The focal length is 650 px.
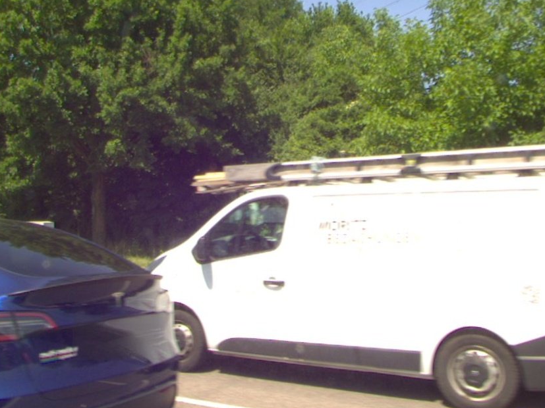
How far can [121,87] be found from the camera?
67.2 feet

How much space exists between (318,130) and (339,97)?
9.62 ft

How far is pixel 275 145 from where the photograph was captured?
83.0ft

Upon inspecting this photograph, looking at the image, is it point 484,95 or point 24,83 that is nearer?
point 484,95

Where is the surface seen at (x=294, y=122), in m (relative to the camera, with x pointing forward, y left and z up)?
(25.43, -0.83, 3.04)

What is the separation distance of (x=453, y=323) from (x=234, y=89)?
18104 mm

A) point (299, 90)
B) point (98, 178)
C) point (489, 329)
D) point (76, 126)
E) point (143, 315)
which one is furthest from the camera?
point (299, 90)

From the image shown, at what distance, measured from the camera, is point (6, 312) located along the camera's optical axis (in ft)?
10.4

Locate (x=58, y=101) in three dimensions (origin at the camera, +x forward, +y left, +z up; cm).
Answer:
(2130, 712, 328)

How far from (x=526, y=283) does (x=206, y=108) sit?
1859 centimetres

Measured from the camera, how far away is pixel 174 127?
2167 centimetres

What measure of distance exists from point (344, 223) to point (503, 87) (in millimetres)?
12630

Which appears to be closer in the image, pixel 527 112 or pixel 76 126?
pixel 527 112

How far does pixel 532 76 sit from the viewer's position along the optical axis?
16.8 m

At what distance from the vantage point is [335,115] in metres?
24.7

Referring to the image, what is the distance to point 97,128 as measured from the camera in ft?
73.3

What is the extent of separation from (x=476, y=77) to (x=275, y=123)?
11.0m

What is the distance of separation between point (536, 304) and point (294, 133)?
1973 cm

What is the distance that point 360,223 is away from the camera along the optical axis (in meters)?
5.86

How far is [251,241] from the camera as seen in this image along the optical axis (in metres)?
6.87

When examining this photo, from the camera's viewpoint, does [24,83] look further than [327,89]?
No

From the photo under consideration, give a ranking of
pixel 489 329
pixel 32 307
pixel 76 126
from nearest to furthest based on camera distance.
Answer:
pixel 32 307 → pixel 489 329 → pixel 76 126

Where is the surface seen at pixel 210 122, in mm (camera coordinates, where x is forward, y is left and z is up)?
(23715, 2290, 2861)
